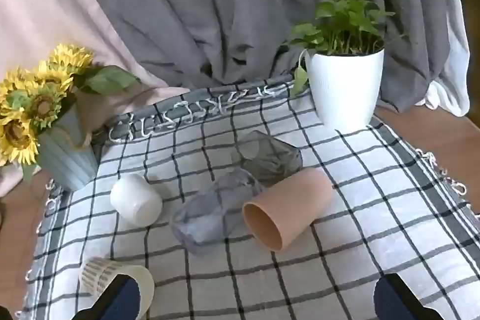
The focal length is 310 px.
1. Rotate this image 180 degrees: would the green leafy plant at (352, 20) then appear higher than the pinkish-tan cup at (289, 207)?
Options: no | yes
no
2. Would a gripper nudging the green leafy plant straight to the image's closest side edge push it left or right?
Options: left | right
right
3. To tow the pinkish-tan cup at (289, 207) farther from the plain white cup at (137, 203), which way should the robot drag it, right or left?
Options: left | right
right
4. If I want to set a napkin beside the plain white cup at (137, 203) on the side away from the green leafy plant, which side of the plain white cup at (137, 203) is that in the image, right or left?
Options: left | right
left
